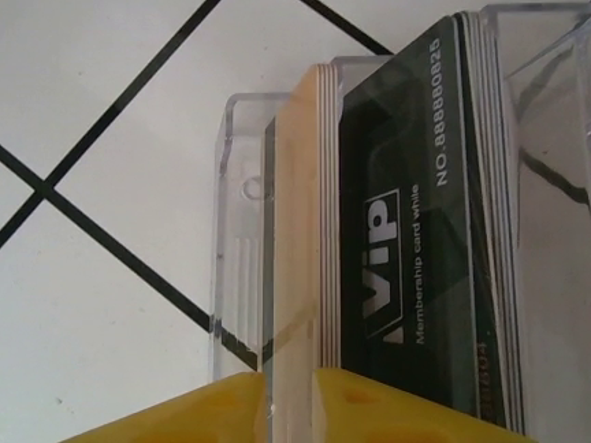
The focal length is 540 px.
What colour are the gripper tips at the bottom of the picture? The gripper tips are yellow.
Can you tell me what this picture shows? It shows a gripper's fingertips close to stacks of cards held in clear plastic holders.
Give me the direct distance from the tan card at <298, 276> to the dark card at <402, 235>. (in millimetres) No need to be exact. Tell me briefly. Looks like 29 millimetres.
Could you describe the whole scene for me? Stacks of cards stand in clear plastic holders on a pale surface crossed by dark lines. One stack has a plain tan face, while the other shows a dark face with light printing on it. The tips of a gripper reach in from the bottom edge.
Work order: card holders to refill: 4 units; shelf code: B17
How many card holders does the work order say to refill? 4 units
